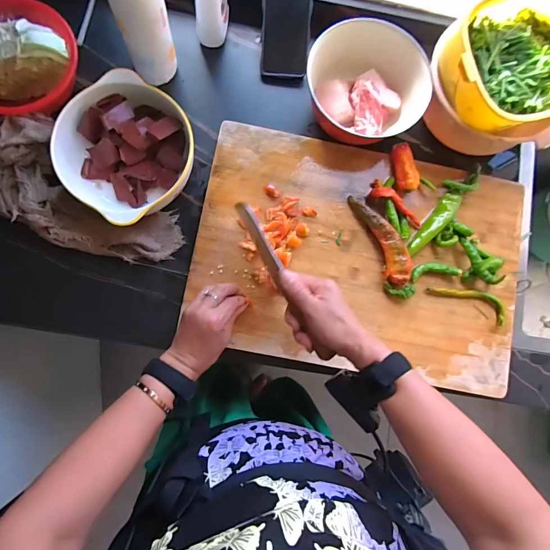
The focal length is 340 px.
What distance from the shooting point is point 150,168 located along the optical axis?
0.501 metres

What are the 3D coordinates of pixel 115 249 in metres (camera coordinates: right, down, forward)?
(-0.237, -0.039, 0.498)

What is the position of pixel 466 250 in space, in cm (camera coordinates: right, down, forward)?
(28.2, -3.7, 52.6)

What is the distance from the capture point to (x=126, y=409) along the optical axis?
36.6 cm

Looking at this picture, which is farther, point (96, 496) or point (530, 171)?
point (530, 171)

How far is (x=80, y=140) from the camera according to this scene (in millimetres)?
490

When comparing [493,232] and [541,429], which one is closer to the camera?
[493,232]

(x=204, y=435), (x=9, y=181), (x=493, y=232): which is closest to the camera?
(x=204, y=435)

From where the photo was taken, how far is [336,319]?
38.3cm

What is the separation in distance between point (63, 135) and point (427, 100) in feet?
1.696

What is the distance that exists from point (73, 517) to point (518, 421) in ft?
4.611

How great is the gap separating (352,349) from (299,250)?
0.194m

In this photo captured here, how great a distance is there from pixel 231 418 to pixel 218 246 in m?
0.249

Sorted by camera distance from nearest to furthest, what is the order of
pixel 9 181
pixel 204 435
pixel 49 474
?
1. pixel 49 474
2. pixel 204 435
3. pixel 9 181

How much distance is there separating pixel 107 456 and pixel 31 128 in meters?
0.441

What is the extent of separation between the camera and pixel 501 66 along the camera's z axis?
0.492m

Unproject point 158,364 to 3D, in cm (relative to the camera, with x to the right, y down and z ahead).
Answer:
(-14.4, 11.0, 41.5)

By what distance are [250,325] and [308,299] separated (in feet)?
0.456

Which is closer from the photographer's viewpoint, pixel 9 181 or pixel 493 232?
pixel 9 181

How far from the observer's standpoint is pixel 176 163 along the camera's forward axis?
0.513 metres

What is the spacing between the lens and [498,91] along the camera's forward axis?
48.2 cm

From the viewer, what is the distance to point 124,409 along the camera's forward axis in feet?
1.195

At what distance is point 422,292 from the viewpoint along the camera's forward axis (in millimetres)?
532
